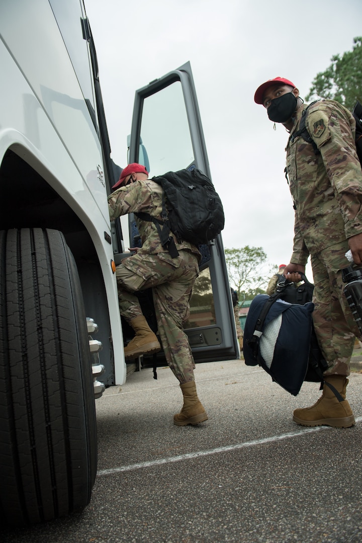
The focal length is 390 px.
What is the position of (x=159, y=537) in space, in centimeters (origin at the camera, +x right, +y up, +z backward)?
(-6, -72, -106)

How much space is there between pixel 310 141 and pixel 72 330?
163cm

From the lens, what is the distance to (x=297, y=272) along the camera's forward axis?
240cm

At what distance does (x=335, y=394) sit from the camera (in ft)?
6.66

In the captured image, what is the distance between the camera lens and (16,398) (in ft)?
3.34

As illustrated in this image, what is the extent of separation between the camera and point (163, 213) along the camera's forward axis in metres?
2.54

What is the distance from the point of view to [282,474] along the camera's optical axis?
1399 mm

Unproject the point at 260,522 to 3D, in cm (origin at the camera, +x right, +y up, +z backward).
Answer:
(22, -69, -107)

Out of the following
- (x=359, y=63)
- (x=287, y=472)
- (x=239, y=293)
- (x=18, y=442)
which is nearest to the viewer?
(x=18, y=442)

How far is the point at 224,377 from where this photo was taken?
4980 millimetres

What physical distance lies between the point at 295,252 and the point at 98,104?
6.16ft

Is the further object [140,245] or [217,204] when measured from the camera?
[140,245]

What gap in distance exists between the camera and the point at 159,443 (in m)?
2.08

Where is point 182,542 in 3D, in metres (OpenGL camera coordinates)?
(0.00, -0.71, -1.02)

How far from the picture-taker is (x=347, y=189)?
1.81 meters

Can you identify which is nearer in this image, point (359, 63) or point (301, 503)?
point (301, 503)

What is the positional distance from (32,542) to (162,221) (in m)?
1.84

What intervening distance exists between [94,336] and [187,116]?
6.27 ft

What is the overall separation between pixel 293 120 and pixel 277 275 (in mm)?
4159

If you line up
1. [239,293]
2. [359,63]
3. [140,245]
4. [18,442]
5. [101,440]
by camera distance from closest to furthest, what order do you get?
[18,442] → [101,440] → [140,245] → [359,63] → [239,293]

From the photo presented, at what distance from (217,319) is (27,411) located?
1.86 m

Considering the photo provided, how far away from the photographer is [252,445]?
1.79 m

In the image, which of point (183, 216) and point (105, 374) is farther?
point (183, 216)
